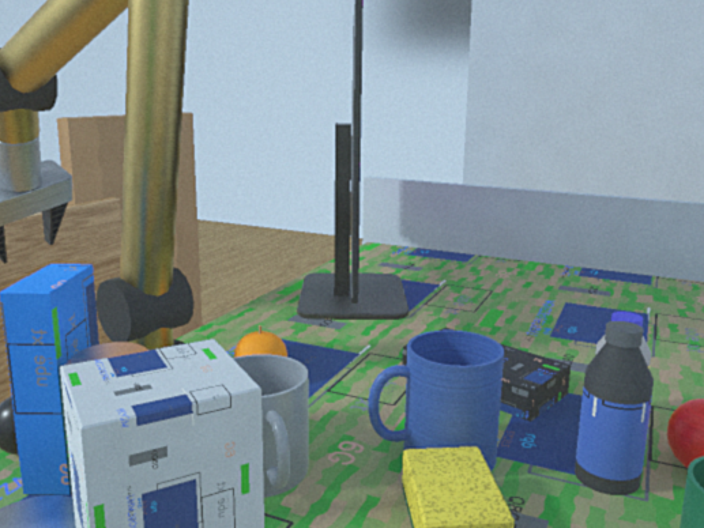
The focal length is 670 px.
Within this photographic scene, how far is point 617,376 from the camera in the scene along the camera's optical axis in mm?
551

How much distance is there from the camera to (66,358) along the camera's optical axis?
1.836 feet

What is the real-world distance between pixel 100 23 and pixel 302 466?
0.485 m

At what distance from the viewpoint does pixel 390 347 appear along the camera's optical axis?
2.921 feet

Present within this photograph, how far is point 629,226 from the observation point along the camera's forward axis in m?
1.238

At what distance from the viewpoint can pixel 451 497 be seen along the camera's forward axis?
508 mm

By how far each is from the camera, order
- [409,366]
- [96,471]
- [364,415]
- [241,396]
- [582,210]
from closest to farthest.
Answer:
[96,471], [241,396], [409,366], [364,415], [582,210]

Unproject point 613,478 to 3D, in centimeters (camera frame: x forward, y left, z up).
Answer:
(56.9, -22.5, -18.4)

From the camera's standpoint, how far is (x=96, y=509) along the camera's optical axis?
0.272 meters

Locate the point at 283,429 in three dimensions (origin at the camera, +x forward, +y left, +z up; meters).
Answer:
(0.531, 0.053, -0.130)

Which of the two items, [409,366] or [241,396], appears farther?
[409,366]

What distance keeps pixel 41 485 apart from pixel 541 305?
0.758 m

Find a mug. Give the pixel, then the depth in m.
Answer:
(447, 393), 0.572 m

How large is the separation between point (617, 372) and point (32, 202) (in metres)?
0.740

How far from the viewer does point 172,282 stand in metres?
0.758

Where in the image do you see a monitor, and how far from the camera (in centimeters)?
[375,287], 111.5 centimeters

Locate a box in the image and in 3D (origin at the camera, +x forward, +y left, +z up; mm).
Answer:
[36, 355], at (541, 251, -73)

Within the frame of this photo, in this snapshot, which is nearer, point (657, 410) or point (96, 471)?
point (96, 471)

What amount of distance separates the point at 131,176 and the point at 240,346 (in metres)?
0.224

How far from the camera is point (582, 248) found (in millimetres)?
1285
